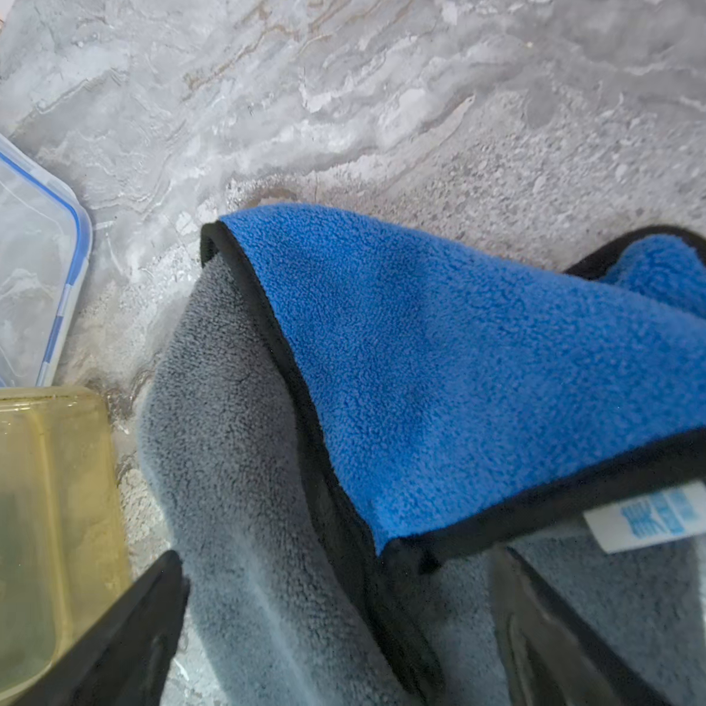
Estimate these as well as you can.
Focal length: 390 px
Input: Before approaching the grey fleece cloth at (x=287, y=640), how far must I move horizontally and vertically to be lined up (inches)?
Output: Left by 0.6 inches, then down by 1.4 inches.
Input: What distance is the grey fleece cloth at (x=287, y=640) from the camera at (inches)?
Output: 4.6 inches.
